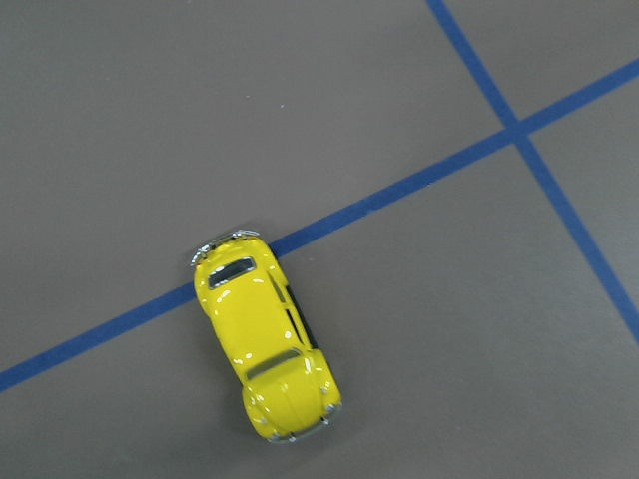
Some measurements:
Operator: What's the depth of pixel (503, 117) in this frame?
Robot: 27.9 cm
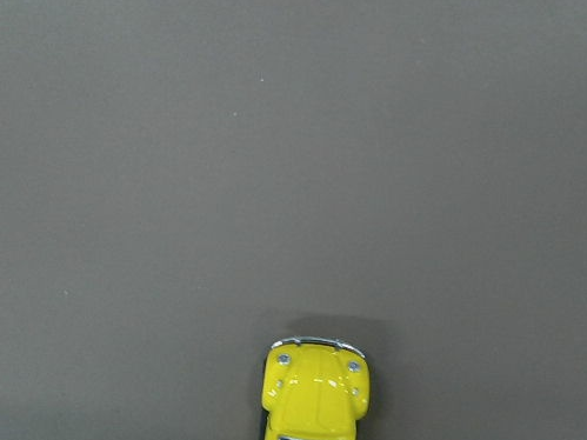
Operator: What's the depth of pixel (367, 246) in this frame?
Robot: 24.2 cm
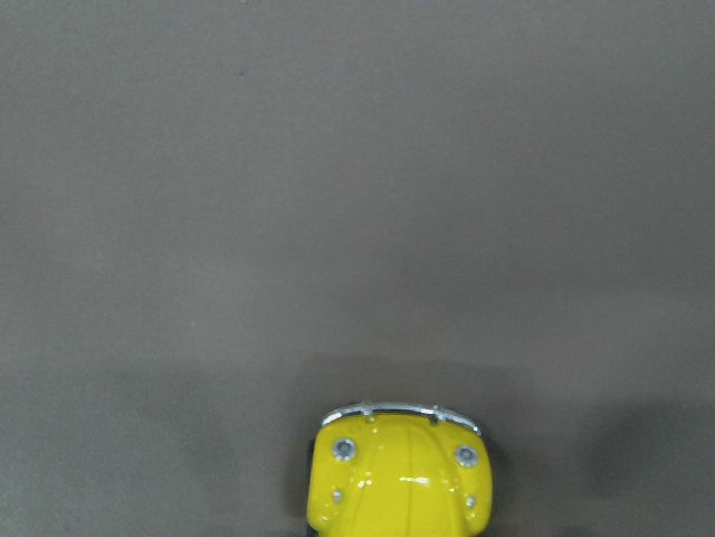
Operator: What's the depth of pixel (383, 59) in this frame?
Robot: 13.4 cm
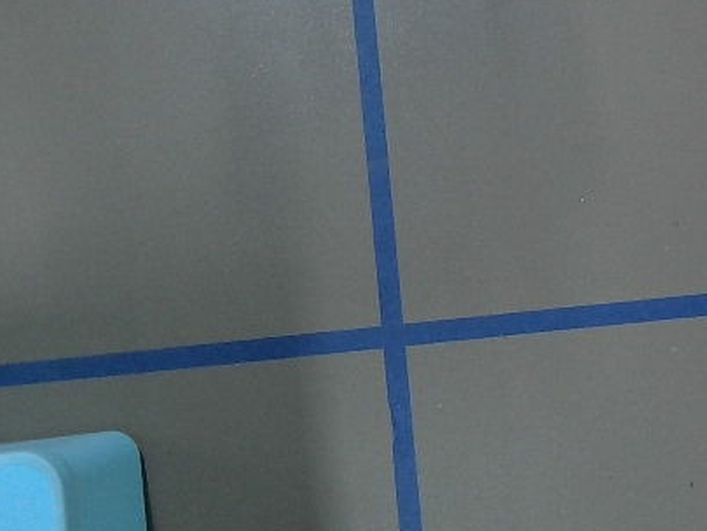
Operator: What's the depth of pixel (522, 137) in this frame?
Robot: 37.4 cm
